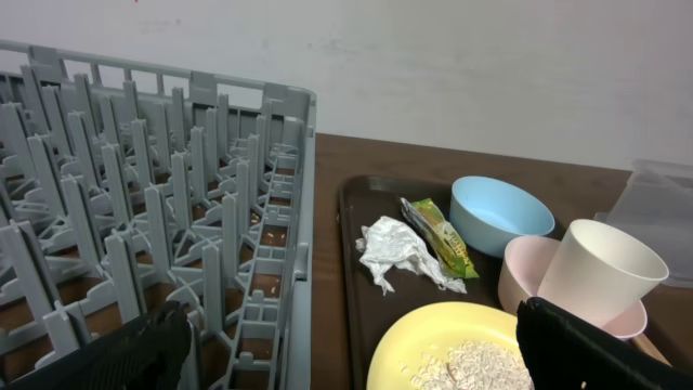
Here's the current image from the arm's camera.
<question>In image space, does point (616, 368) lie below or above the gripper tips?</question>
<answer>below</answer>
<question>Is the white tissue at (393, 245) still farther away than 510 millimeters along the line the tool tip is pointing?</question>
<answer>no</answer>
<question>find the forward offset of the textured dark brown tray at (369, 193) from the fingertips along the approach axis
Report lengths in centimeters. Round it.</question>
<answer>approx. 35 centimeters</answer>
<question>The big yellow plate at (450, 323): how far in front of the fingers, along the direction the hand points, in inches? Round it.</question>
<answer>approx. 6 inches</answer>
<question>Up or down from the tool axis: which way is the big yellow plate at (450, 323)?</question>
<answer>down</answer>
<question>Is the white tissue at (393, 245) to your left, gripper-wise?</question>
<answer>no</answer>
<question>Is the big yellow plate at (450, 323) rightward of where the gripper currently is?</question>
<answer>yes</answer>
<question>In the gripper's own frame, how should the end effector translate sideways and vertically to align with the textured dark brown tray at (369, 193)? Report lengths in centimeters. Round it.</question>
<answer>right: 3 centimeters and down: 13 centimeters</answer>
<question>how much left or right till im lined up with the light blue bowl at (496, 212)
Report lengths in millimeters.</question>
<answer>right: 193 millimeters</answer>
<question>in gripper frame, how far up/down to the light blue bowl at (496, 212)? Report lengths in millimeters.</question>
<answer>down: 151 millimeters</answer>
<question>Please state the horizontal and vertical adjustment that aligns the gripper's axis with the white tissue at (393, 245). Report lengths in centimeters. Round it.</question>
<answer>right: 4 centimeters and down: 12 centimeters</answer>
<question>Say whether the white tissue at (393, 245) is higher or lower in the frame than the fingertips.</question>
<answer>higher</answer>
